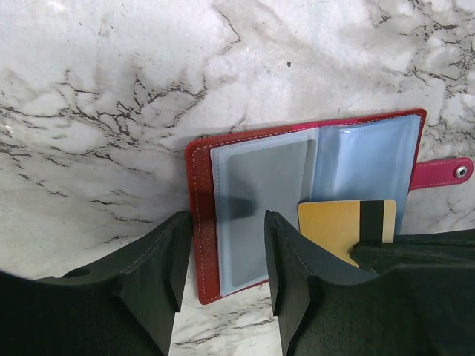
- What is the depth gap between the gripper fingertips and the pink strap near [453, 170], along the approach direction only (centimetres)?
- Approximately 6.5 cm.
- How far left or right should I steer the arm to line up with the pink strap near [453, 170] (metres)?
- Probably 0.169 m to the right.
